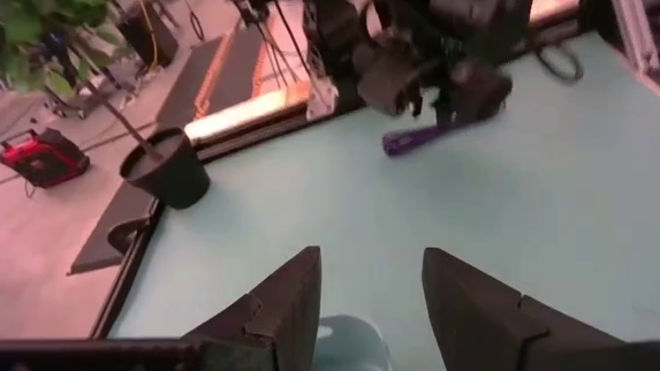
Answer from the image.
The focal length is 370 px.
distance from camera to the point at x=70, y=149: 303.2 cm
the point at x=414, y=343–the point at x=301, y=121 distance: 42.6 cm
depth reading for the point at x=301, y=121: 65.2 cm
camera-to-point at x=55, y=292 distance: 213.7 cm
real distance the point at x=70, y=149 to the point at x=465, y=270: 363.8 cm
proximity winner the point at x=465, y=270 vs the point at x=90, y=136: The point at x=465, y=270
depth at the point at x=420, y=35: 34.3 cm
